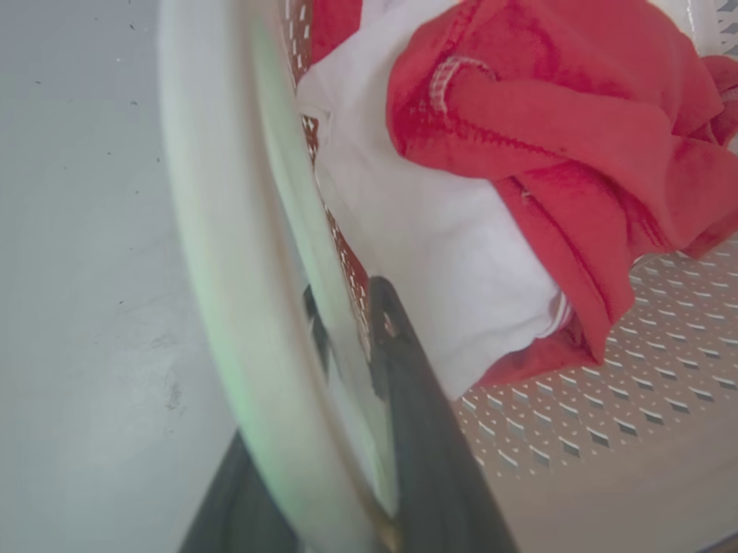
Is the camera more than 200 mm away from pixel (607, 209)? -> No.
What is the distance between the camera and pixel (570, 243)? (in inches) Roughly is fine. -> 6
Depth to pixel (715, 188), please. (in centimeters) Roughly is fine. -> 17
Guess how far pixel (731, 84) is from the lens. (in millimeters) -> 186
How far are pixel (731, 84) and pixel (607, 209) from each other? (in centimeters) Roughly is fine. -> 12
